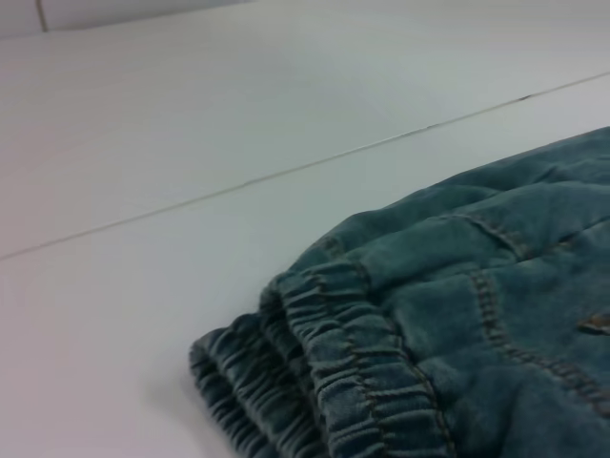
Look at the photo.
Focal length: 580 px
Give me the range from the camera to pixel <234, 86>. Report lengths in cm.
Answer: It's about 59.7 cm away.
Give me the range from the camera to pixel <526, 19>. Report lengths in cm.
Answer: It's about 76.9 cm away.
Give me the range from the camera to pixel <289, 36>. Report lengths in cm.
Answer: It's about 75.1 cm away.
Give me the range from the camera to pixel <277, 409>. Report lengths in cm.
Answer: It's about 21.8 cm away.
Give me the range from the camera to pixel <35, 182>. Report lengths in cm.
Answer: It's about 43.0 cm away.
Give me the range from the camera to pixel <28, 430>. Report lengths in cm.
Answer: It's about 23.9 cm away.
